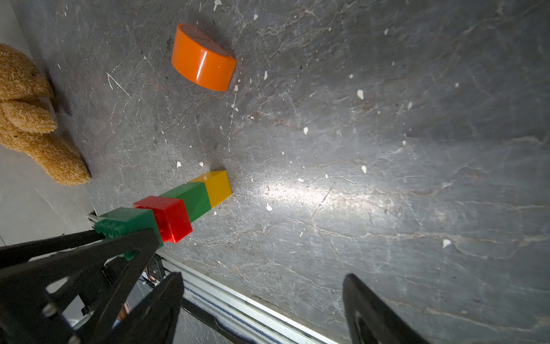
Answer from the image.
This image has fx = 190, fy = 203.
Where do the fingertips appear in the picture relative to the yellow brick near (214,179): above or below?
below
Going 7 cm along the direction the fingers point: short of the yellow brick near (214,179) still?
yes
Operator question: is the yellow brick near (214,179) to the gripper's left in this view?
yes
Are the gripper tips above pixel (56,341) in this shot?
yes
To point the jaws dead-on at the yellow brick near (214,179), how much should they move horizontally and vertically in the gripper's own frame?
6.2 cm left, then 2.4 cm down
